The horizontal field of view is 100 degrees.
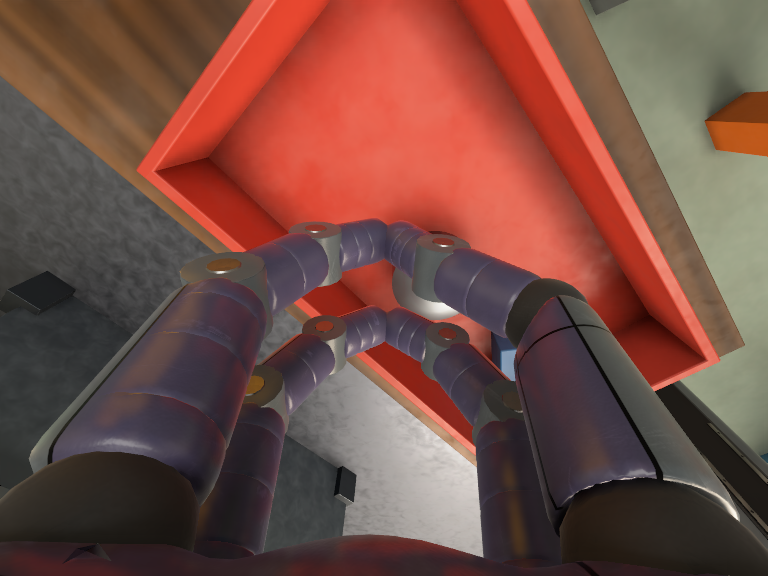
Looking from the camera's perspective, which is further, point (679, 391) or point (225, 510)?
point (679, 391)

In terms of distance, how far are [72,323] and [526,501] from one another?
1807 mm

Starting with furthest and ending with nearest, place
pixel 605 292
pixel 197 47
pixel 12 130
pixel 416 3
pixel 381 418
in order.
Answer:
pixel 381 418
pixel 12 130
pixel 605 292
pixel 197 47
pixel 416 3

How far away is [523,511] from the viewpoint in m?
0.08

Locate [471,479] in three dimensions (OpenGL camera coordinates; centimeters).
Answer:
(52.5, -114.9, -194.8)

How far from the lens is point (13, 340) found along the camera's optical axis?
1154 millimetres

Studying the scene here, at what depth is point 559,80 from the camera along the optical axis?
0.22 metres

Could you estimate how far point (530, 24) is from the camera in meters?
0.21

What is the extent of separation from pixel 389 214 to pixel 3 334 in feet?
5.18

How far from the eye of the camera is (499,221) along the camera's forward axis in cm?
35.4

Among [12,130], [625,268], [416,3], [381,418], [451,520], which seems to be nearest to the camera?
[416,3]

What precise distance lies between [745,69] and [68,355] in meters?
2.52

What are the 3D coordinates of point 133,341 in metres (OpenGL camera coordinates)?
(-0.047, -0.010, -0.061)

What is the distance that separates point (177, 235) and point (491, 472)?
4.715ft

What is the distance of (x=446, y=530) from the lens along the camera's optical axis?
2.24 m

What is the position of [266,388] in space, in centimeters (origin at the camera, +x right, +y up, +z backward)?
(-3.9, -3.4, -10.8)

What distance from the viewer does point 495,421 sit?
0.341ft

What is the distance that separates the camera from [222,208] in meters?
0.30

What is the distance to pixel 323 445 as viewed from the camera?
6.007 feet

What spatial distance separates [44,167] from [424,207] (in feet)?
4.91

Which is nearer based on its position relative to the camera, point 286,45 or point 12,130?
point 286,45

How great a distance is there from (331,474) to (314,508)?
0.22m

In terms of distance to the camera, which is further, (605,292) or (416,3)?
(605,292)
